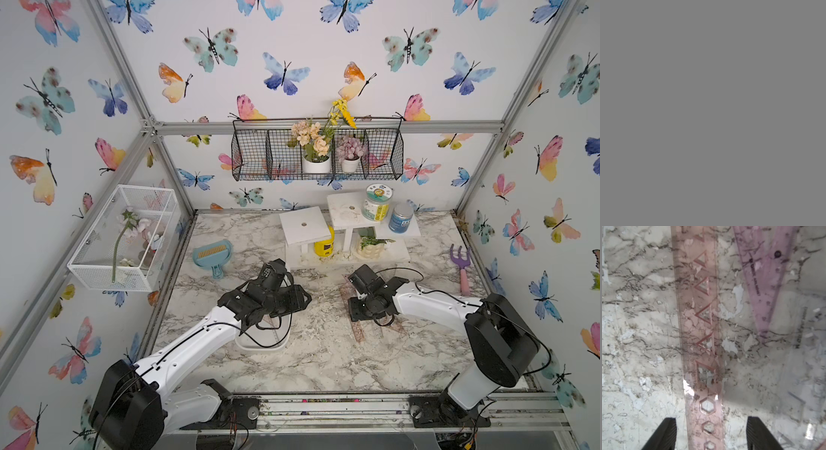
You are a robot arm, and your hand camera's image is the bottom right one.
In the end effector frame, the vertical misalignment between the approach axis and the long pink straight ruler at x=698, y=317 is 5.1 cm up.
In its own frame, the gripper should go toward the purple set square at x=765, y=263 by 3.7 cm right and 8.4 cm up.
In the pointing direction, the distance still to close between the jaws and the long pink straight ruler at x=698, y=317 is 4.7 cm.
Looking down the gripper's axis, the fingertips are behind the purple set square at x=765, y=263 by 5.0 cm.
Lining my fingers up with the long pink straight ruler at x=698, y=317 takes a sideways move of 0.7 cm left.
